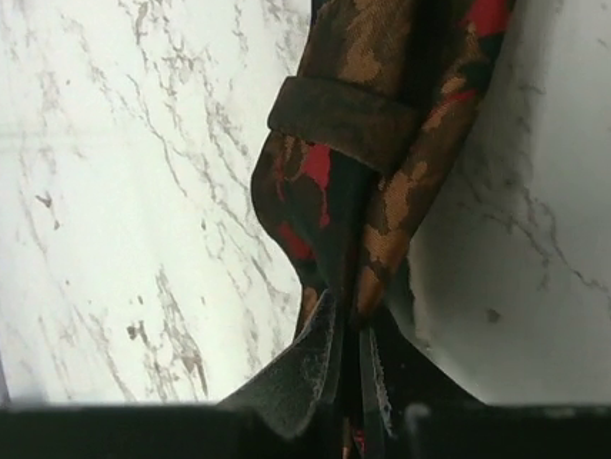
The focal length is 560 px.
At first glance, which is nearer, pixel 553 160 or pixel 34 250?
pixel 553 160

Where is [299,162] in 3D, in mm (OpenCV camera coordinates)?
(-1, -16, 136)

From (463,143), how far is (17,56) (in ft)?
1.20

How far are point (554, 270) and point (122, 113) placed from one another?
222 millimetres

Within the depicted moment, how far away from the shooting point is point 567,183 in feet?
0.36

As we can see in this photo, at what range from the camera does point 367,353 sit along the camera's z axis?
0.328 feet

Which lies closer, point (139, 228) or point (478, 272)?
point (478, 272)

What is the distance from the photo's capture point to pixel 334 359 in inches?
3.81

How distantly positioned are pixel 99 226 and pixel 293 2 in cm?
20.0

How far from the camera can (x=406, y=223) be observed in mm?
118

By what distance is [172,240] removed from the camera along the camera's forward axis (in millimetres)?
254

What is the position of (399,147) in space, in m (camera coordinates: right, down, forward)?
(0.020, -0.017, 0.117)

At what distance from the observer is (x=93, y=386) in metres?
0.38

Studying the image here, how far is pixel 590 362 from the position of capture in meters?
0.11

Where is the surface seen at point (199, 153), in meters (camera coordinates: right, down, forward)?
(-0.041, -0.030, 0.224)

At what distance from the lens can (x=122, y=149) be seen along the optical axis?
11.08 inches

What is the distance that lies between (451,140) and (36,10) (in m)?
0.32

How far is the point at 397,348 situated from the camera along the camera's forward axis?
0.10m

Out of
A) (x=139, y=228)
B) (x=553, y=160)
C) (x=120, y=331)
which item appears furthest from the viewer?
(x=120, y=331)

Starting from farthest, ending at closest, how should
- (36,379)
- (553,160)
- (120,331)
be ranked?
1. (36,379)
2. (120,331)
3. (553,160)

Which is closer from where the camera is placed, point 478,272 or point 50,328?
point 478,272
